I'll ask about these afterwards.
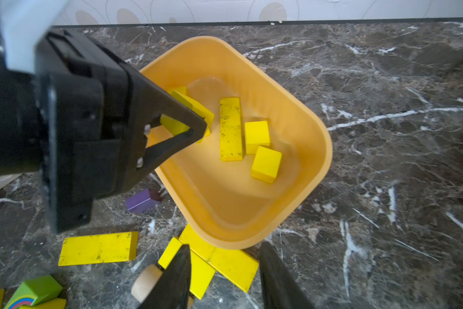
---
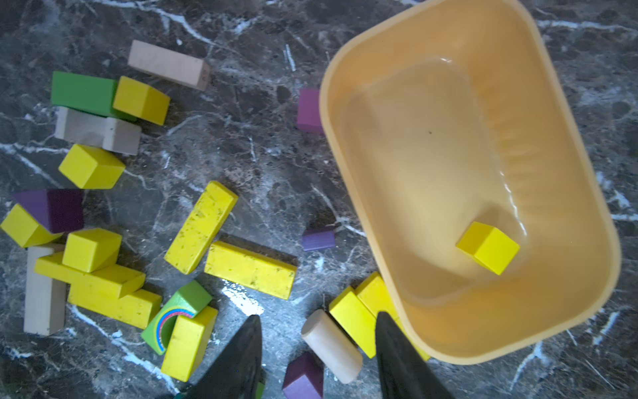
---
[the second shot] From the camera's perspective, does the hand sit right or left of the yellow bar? right
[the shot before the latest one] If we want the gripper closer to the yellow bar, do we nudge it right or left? left
